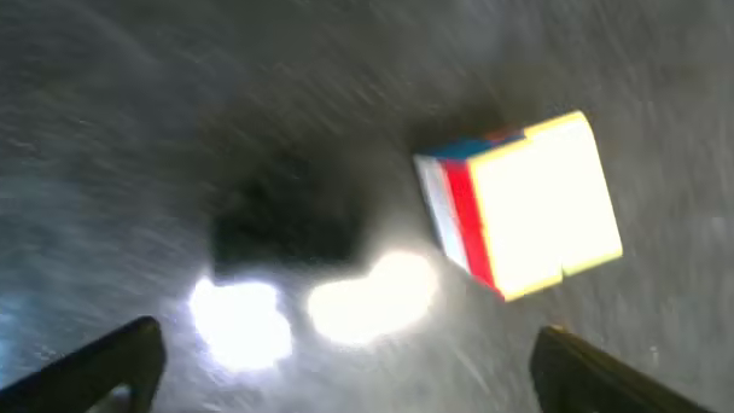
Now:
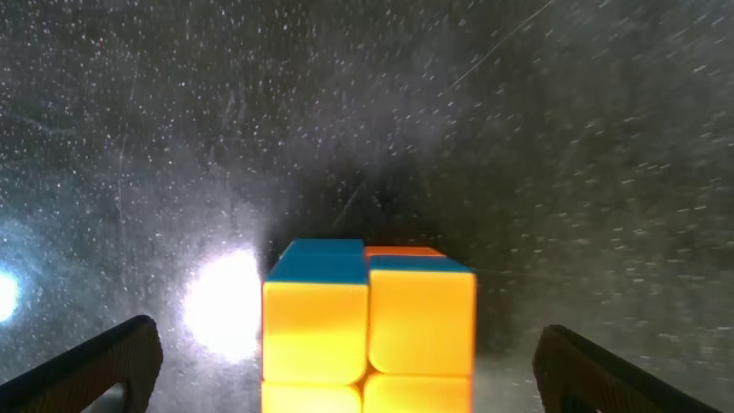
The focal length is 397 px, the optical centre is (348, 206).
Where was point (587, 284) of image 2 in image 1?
[614, 128]
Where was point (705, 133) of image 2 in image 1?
[654, 4]
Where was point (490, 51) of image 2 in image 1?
out of view
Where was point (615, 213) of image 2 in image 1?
[617, 74]
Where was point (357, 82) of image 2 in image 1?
[425, 33]
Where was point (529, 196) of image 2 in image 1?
[563, 80]
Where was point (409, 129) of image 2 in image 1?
[472, 57]
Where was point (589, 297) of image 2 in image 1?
[618, 136]
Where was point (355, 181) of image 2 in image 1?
[447, 107]
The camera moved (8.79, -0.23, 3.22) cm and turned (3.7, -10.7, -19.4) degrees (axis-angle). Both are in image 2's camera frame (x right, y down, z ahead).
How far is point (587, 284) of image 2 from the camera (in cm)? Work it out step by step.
In image 1: (614, 128)
Lens distortion: small
Corrected for the turn = (614, 128) rotated by (-3.7, 10.7, 19.4) degrees = (745, 264)
Disparity in x = 745 - 587 = 158 px
Pixels from centre = 745 - 348 = 397 px
Depth = (focal length × move right - pixels from centre × move ahead) / disparity = (397 × 8.79 - 397 × 3.22) / 158 = (3489.63 - 1278.34) / 158 = 2211.29 / 158 = 14.0 cm
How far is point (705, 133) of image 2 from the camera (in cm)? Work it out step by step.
In image 1: (654, 4)
Lens distortion: small
Corrected for the turn = (654, 4) rotated by (-3.7, 10.7, 19.4) degrees = (842, 143)
Disparity in x = 842 - 705 = 137 px
Pixels from centre = 842 - 348 = 494 px
Depth = (focal length × move right - pixels from centre × move ahead) / disparity = (397 × 8.79 - 494 × 3.22) / 137 = (3489.63 - 1590.68) / 137 = 1898.95 / 137 = 13.9 cm
